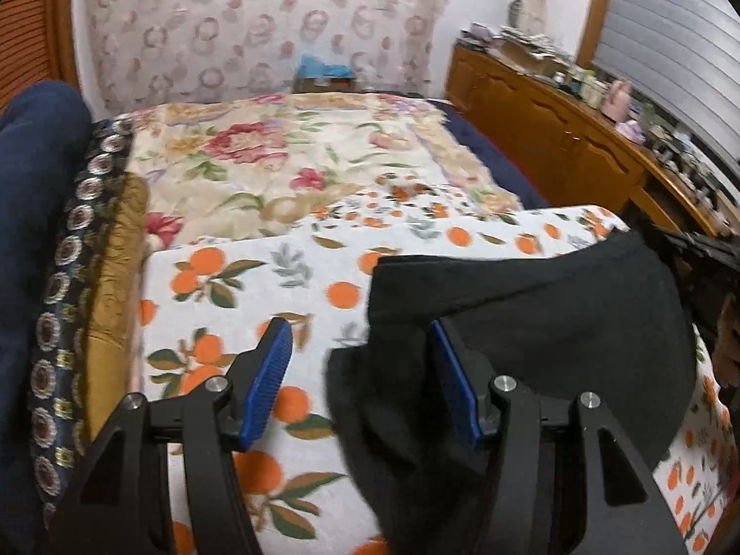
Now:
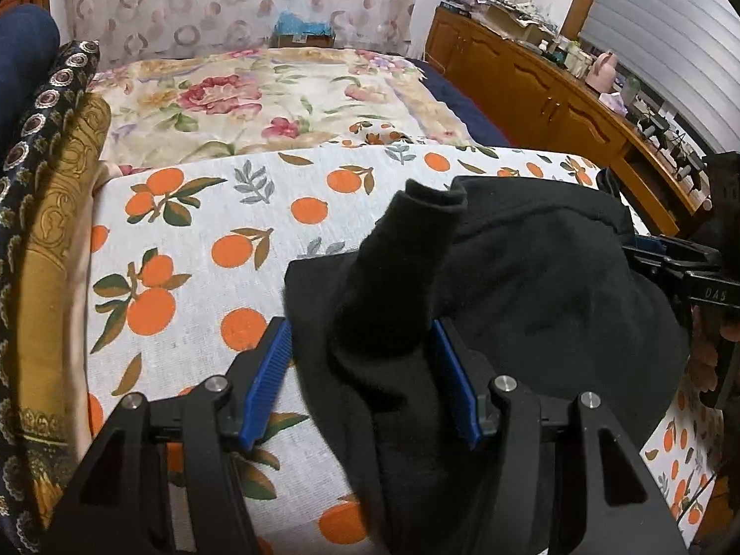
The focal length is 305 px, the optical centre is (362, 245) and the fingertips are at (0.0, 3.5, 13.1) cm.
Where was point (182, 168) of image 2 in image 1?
[222, 247]
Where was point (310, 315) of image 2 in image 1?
[347, 395]
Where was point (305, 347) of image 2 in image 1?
[343, 422]
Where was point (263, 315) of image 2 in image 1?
[307, 393]
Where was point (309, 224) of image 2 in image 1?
[344, 308]
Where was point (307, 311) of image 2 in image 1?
[345, 391]
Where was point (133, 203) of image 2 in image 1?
[178, 281]
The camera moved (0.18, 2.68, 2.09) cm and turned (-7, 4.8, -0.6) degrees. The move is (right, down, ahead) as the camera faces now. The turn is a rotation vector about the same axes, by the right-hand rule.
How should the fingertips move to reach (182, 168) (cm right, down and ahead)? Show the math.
In image 1: (222, 247)
Lens distortion: too large to triangulate
Estimated depth ≈ 16.8 cm
Right of the camera ≈ -11.7 cm
Down from the camera ≈ -5.0 cm
Offset = (right, down, depth) − fingertips = (-11.7, -5.0, 16.8) − (0.0, 3.5, 13.1) = (-11.7, -8.5, 3.7) cm
Between the fingers? no
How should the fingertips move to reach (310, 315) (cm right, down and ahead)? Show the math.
In image 1: (347, 395)
Lens distortion: too large to triangulate
Estimated depth ≈ 12.4 cm
Right of the camera = (x − centre x) × depth ÷ focal length = (310 − 362) × 12.4 ÷ 305 = -2.1 cm
Down from the camera = (y − centre y) × depth ÷ focal length = (315 − 245) × 12.4 ÷ 305 = 2.8 cm
Offset = (right, down, depth) − fingertips = (-2.1, 2.8, 12.4) − (0.0, 3.5, 13.1) = (-2.1, -0.7, -0.7) cm
Between the fingers? maybe
